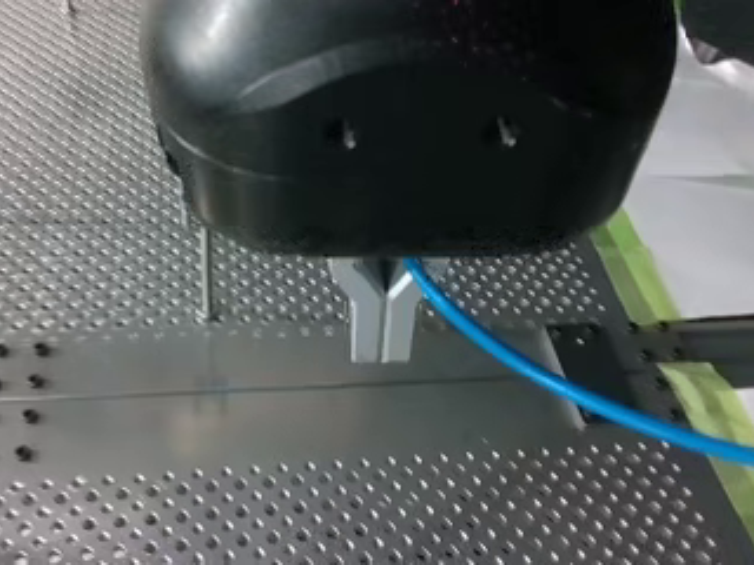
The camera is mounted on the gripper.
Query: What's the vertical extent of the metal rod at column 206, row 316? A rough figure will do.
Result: 3 in.
